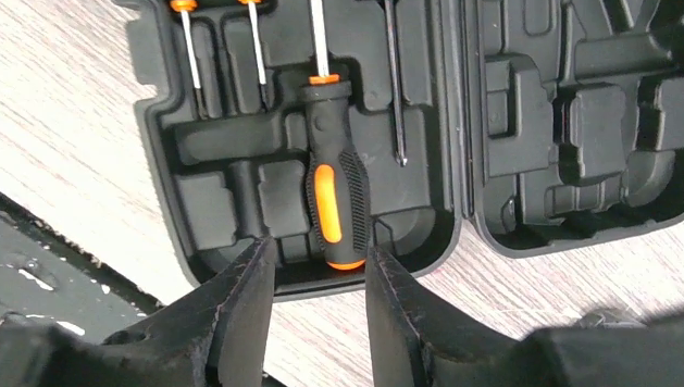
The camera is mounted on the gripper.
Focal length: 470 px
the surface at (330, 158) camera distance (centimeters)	22.8
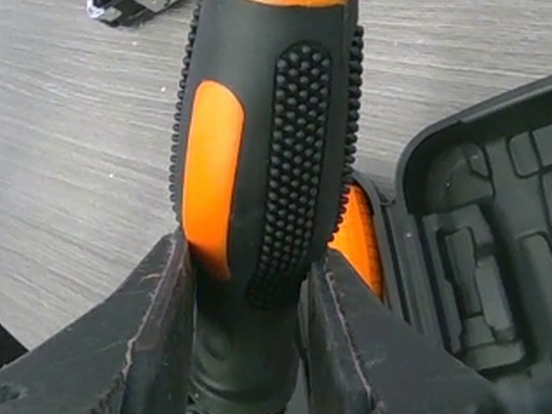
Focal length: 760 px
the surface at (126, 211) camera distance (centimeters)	52.5
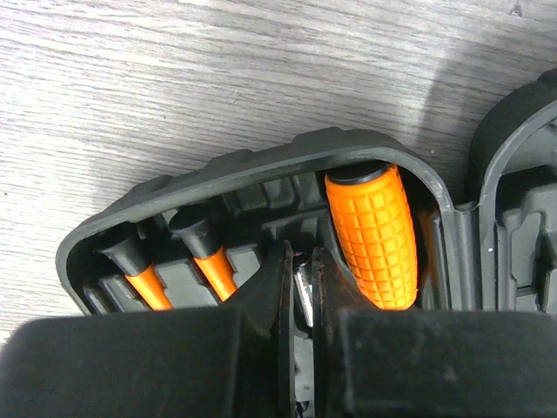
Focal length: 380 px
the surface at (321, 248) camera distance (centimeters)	13.6
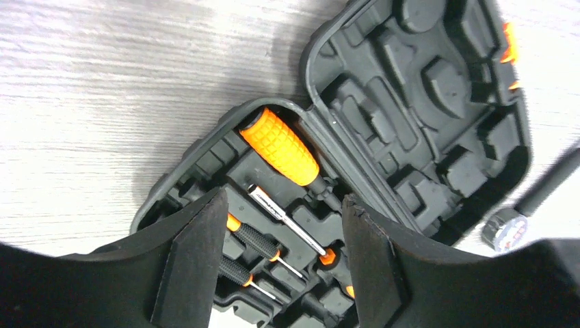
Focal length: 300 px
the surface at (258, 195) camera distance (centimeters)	20.2
